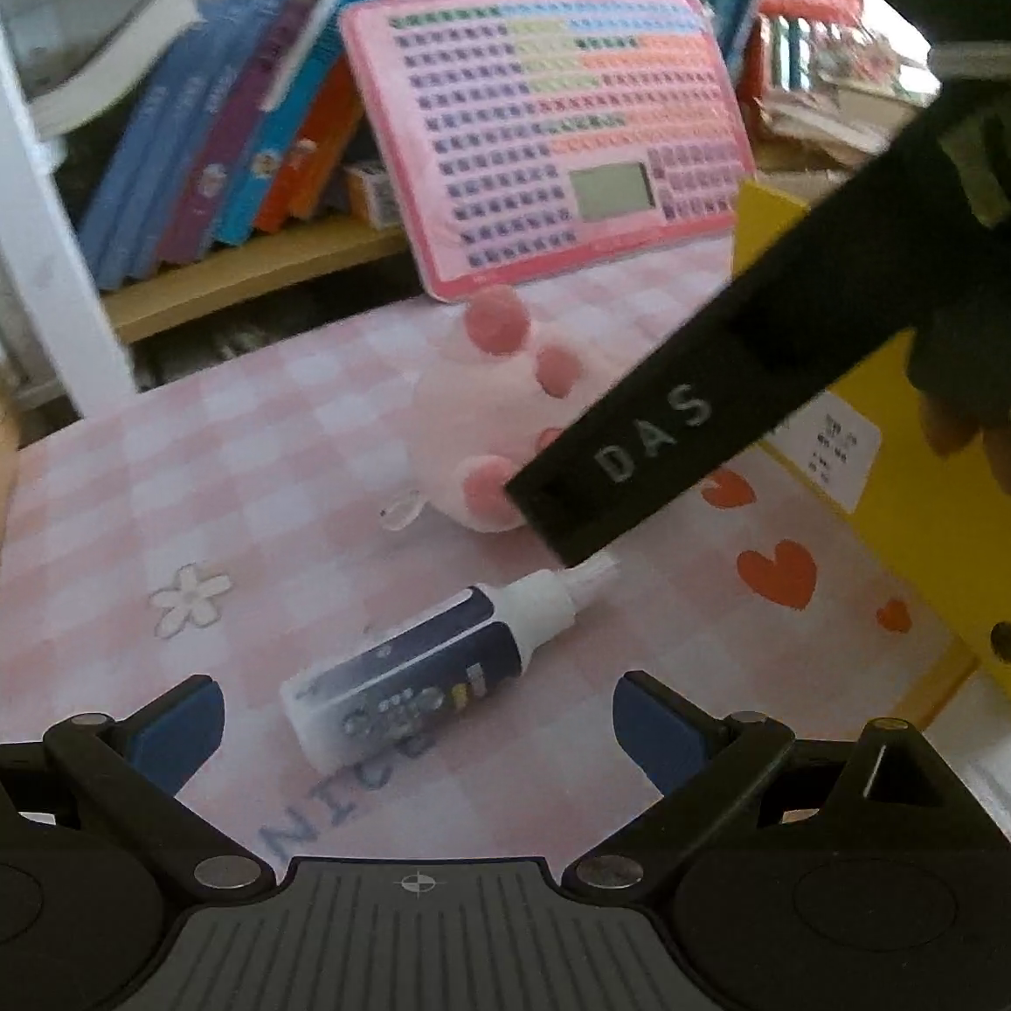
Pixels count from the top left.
Real size question: the pink plush paw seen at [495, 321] or the small spray bottle, which is bigger?
Answer: The small spray bottle.
The small spray bottle won't move. To reach it, does the pink plush paw go up or down in the image?
Answer: Down.
